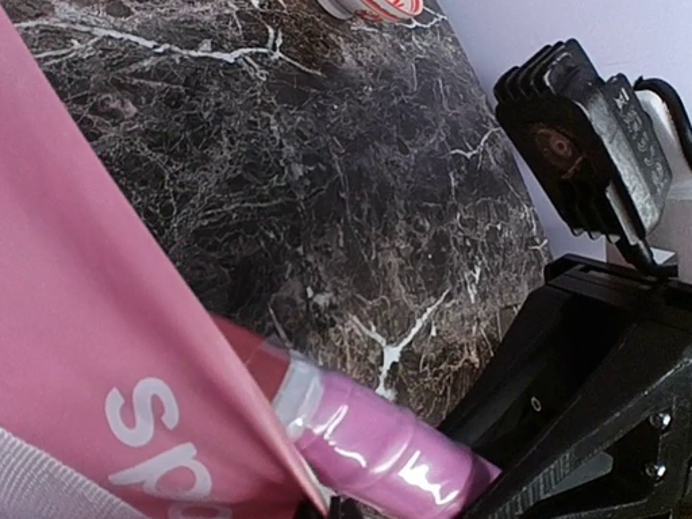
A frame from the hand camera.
lens-to-point at (677, 16) distance (m) ... 0.466
further back: the point at (537, 202) or the point at (223, 119) ... point at (537, 202)
true distance the point at (537, 202) to the point at (677, 16) (m) ... 0.350
the point at (223, 119) to the point at (2, 304) straight line (m) ... 0.174
distance from camera to the point at (2, 304) (m) ... 0.101
camera proximity the point at (333, 406) vs the point at (364, 361) ... point at (333, 406)
depth at the point at (641, 261) (m) ... 0.128
